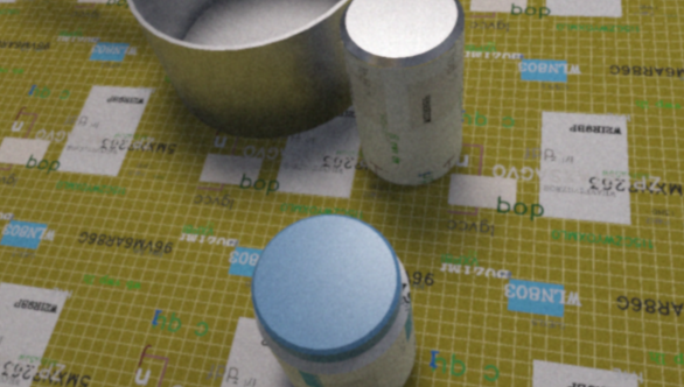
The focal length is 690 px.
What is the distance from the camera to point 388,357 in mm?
325

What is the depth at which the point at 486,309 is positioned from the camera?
0.400 meters

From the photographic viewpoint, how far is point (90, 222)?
1.529 feet

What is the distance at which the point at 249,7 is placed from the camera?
21.63 inches

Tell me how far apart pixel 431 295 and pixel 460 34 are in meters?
0.152

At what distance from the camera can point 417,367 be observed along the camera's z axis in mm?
388

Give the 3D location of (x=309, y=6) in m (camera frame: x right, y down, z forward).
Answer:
(-0.025, -0.149, 0.541)

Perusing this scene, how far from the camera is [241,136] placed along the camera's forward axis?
0.487 meters

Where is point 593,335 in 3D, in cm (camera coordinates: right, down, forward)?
(13.6, 7.7, 38.5)

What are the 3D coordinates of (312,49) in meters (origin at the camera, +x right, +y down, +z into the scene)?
(-0.018, -0.088, 0.418)

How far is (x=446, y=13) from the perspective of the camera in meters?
0.357

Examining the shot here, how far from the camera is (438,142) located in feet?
1.345

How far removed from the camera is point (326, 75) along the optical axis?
444mm
